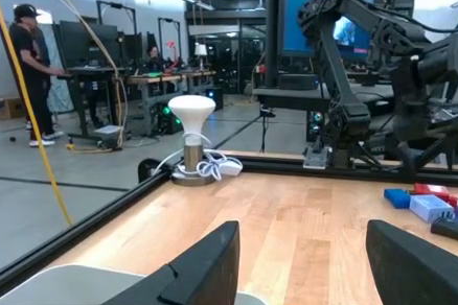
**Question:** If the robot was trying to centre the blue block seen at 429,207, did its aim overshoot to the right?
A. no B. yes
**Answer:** A

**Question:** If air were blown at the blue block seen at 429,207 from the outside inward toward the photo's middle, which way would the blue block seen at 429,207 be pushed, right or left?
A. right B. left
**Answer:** B

